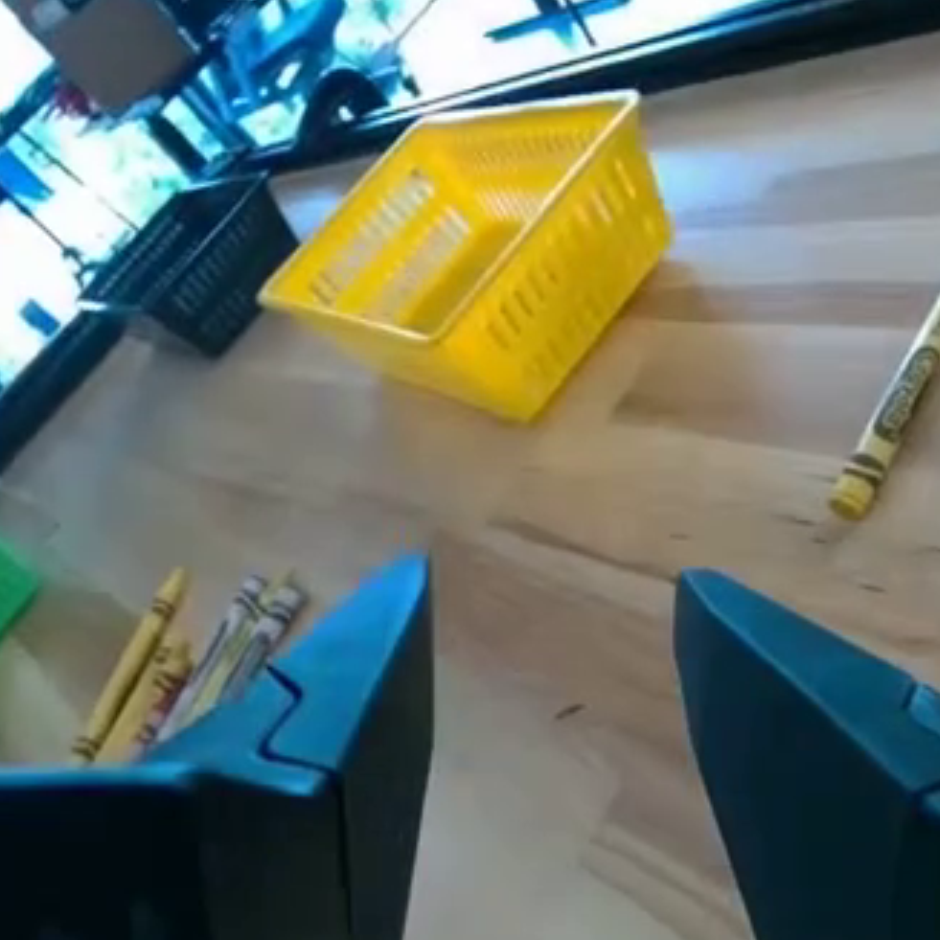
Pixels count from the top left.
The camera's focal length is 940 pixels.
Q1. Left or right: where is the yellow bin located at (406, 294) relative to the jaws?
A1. Left

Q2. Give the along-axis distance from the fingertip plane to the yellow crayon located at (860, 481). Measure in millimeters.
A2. 108 millimeters

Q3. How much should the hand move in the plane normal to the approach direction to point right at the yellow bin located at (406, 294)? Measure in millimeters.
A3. Left by 49 millimeters, down by 31 millimeters

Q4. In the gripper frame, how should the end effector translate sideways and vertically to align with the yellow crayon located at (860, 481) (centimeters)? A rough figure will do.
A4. Right by 8 centimeters, down by 3 centimeters

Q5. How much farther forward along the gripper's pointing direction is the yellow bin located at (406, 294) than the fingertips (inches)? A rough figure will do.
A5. 13 inches

